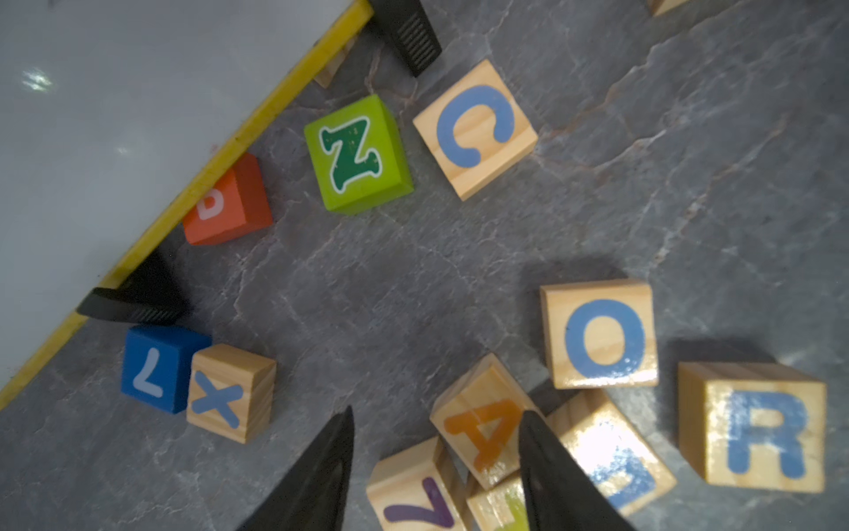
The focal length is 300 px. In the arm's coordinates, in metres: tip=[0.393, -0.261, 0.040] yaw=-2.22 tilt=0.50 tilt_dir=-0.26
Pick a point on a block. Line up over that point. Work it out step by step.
Block: pixel (483, 436)
Going straight down, the gripper lands at: (431, 416)
Error right in the image ≈ 0.018 m
Error up in the image ≈ -0.004 m
Image right, in the arm's axes = (cos(yaw), sin(yaw)) = (cos(-2.22), sin(-2.22)) = (-0.605, -0.797)
Image up, in the arm's axes = (-sin(yaw), cos(yaw)) = (0.797, -0.605)
Move = error right · image right + error up · image up = 0.018 · (-0.605, -0.797) + (-0.004) · (0.797, -0.605) = (-0.014, -0.012) m
Target = tip + move = (0.393, -0.261) + (-0.014, -0.012) = (0.379, -0.273) m
Length of the move = √((-0.014)² + (-0.012)²) = 0.018 m
Already lined up (within 0.02 m)? 0.018 < 0.02, so yes
